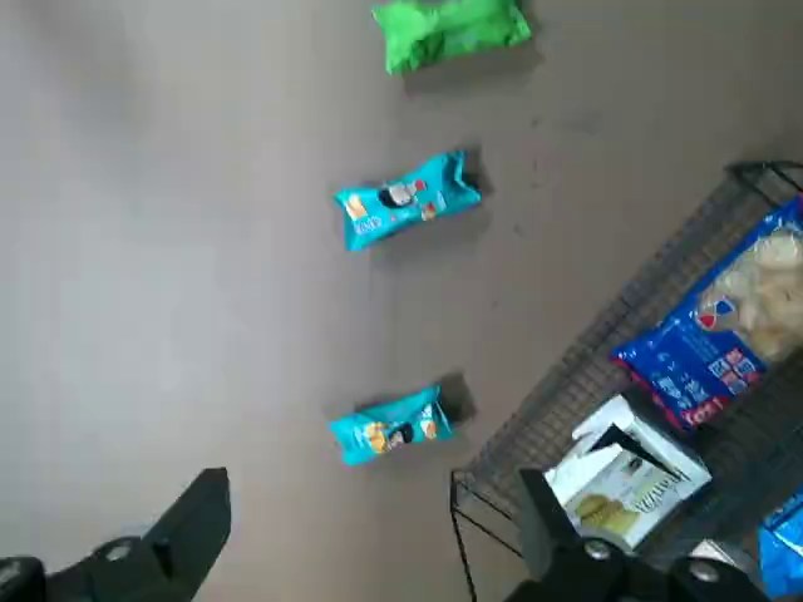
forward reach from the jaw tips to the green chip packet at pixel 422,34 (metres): 0.28
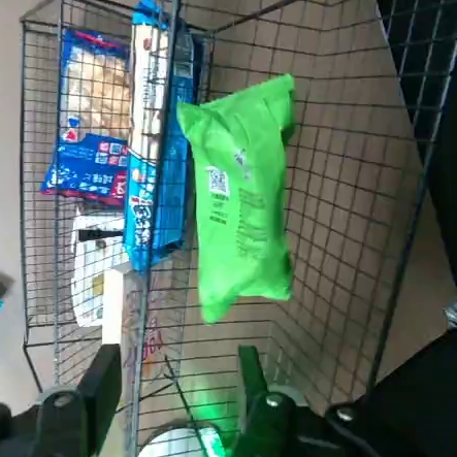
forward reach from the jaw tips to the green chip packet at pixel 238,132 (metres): 0.04
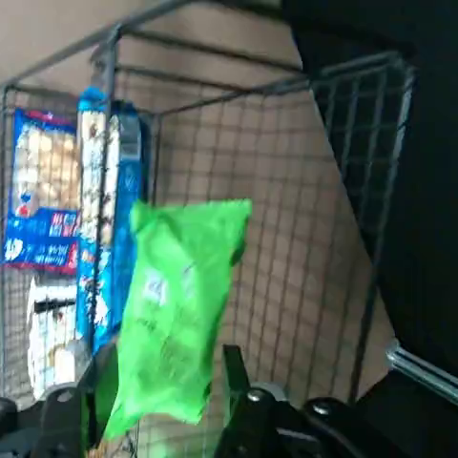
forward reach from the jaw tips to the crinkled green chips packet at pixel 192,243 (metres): 0.05
